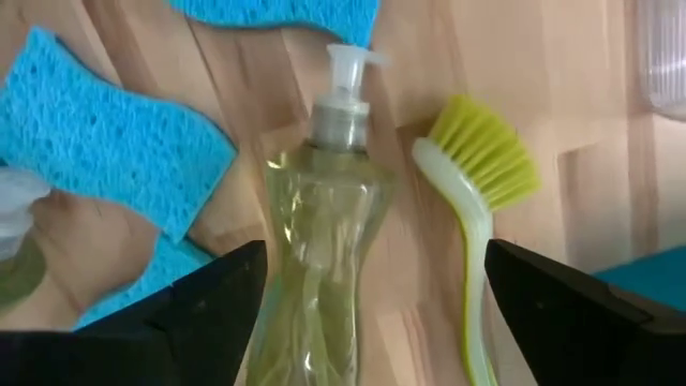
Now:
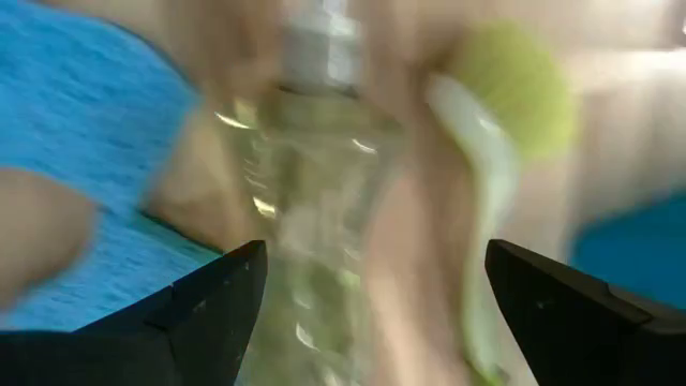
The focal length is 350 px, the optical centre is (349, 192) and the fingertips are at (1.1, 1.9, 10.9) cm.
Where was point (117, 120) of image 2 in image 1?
[181, 170]
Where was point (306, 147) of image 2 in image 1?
[325, 188]
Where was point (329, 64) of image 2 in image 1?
[346, 131]
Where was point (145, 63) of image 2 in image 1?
[204, 132]
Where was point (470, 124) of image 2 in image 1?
[446, 178]
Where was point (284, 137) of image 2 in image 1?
[311, 180]
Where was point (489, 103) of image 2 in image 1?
[458, 161]
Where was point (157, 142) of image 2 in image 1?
[207, 186]
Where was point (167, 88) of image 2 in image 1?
[217, 149]
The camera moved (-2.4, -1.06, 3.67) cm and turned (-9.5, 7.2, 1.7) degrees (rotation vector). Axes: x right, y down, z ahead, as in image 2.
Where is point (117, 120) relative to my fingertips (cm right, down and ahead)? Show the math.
Same point in image 1: (181, 170)
Lens distortion: small
Without the rotation = (181, 170) rotated by (9.5, -7.2, -1.7) degrees = (116, 113)
Disparity in y = 113 − 120 = -7 px, too small to triangulate
Depth by eye ≈ 12.7 cm
Right of the camera ≈ -8.6 cm
Down from the camera ≈ -2.6 cm
From the fingertips = (right, down, depth) − fingertips = (-8.6, -2.6, 12.7) − (1.1, 1.9, 10.9) = (-9.7, -4.5, 1.8) cm
Between the fingers? no
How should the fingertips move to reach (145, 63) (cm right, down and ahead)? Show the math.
Same point in image 1: (204, 132)
Lens distortion: small
Without the rotation = (204, 132) rotated by (9.5, -7.2, -1.7) degrees = (138, 69)
Disparity in x = 138 − 145 = -7 px, too small to triangulate
Depth by eye ≈ 12.2 cm
Right of the camera = (x − centre x) × depth ÷ focal length = (145 − 349) × 12.2 ÷ 350 = -7.1 cm
Down from the camera = (y − centre y) × depth ÷ focal length = (63 − 192) × 12.2 ÷ 350 = -4.5 cm
From the fingertips = (right, down, depth) − fingertips = (-7.1, -4.5, 12.2) − (1.1, 1.9, 10.9) = (-8.2, -6.4, 1.3) cm
Between the fingers? no
